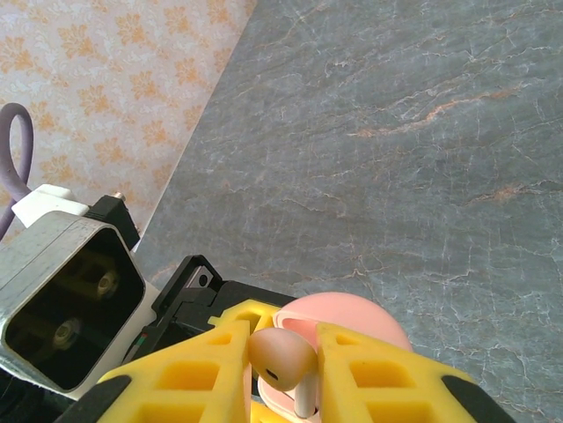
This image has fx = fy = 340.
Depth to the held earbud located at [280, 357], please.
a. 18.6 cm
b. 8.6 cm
b.
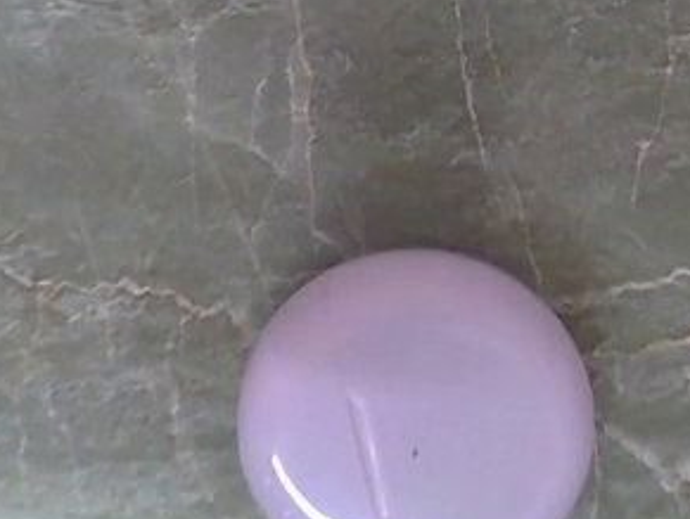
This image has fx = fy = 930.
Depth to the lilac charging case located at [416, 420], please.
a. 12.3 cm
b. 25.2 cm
a.
